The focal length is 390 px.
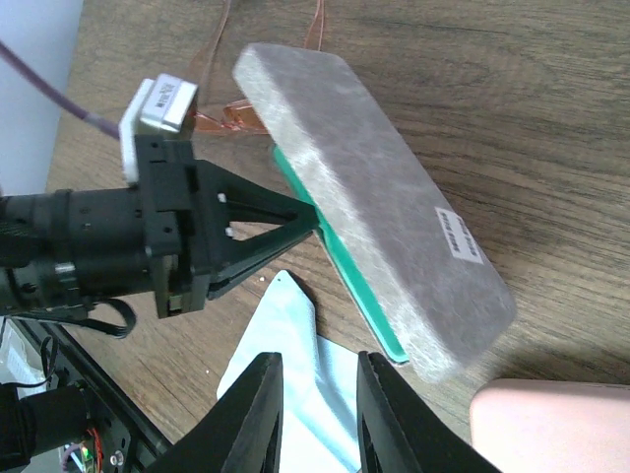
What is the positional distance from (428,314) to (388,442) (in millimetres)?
71

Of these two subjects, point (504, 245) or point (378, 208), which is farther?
point (504, 245)

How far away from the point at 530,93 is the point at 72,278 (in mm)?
256

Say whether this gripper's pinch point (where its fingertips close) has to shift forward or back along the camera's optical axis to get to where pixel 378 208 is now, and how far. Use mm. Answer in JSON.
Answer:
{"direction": "forward", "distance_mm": 55}

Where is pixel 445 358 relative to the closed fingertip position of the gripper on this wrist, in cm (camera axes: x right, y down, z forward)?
(4.3, 0.6, 3.3)

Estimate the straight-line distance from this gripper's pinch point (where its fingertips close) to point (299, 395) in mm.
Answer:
211

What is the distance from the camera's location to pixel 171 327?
15.10 inches

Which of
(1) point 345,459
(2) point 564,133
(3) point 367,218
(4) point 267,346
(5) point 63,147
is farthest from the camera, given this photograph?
(5) point 63,147

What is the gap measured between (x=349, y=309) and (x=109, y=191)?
0.168m

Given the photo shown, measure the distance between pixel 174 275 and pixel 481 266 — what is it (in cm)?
14.3

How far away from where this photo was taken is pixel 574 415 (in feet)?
0.554

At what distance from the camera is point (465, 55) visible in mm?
234

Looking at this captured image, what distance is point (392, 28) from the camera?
0.263 metres

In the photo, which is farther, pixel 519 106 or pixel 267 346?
pixel 267 346

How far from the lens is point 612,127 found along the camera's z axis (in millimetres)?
192

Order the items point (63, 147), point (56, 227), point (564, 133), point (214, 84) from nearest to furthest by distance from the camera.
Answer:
point (56, 227) → point (564, 133) → point (214, 84) → point (63, 147)

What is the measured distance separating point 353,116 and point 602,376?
0.177m

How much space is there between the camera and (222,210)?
0.658 ft

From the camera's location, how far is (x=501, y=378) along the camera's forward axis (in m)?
0.210

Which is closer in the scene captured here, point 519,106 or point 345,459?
point 519,106

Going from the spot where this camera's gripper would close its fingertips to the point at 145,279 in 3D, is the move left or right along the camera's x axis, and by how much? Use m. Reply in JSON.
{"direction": "left", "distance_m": 0.086}

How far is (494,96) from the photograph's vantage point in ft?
0.734

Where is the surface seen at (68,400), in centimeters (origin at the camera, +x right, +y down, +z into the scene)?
(-27.4, 18.3, 42.5)

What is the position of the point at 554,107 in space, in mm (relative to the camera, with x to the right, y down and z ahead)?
(131, -70, 206)

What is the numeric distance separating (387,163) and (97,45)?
1.665 feet

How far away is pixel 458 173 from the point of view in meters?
0.233

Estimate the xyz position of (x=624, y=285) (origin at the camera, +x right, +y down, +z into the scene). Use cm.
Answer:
(15.2, 2.4, 18.6)
